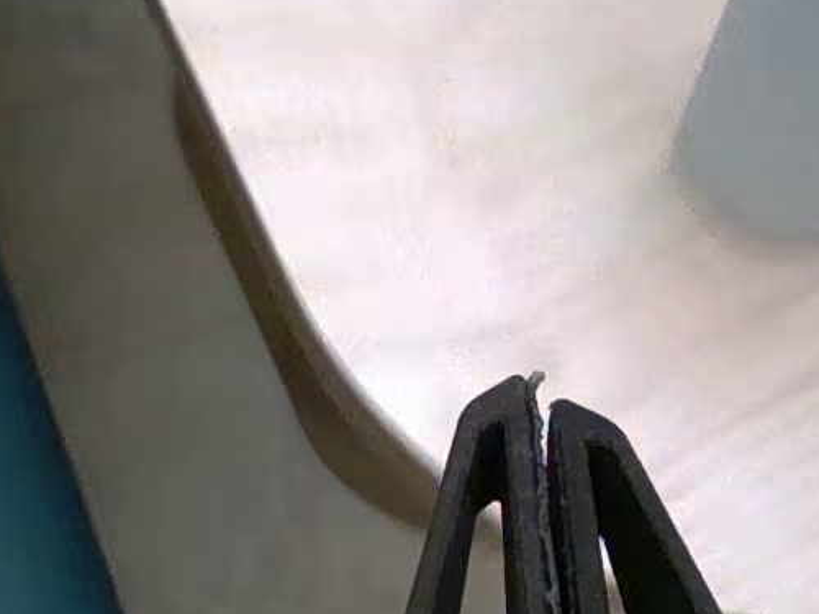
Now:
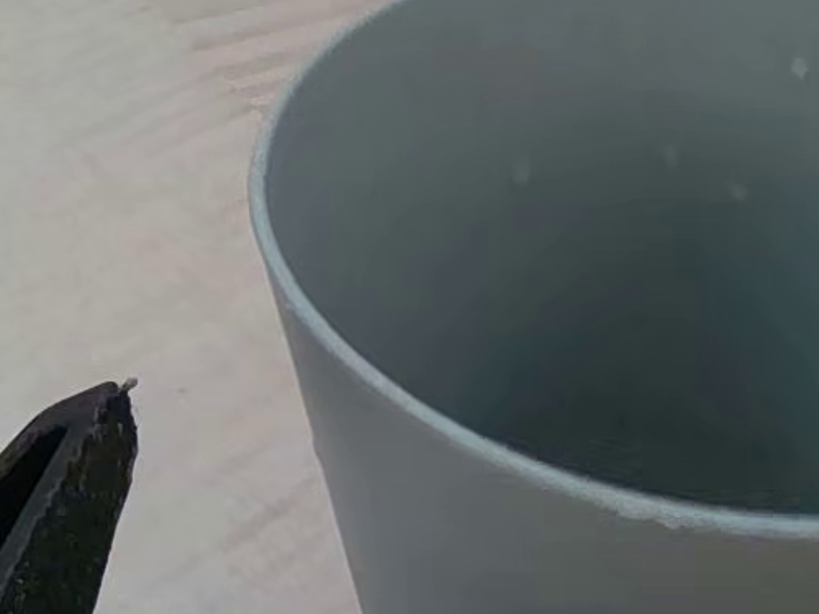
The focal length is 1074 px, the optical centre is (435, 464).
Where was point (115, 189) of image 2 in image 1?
out of view
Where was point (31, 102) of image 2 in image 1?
out of view
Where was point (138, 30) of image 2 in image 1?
out of view
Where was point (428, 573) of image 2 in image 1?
out of view
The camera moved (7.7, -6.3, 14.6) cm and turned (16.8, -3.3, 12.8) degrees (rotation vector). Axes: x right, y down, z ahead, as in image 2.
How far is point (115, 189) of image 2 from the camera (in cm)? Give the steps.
In image 1: out of view, so can't triangulate
Estimated depth ≈ 28.0 cm
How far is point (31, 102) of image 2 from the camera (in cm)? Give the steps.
In image 1: out of view, so can't triangulate
Estimated depth ≈ 31.0 cm
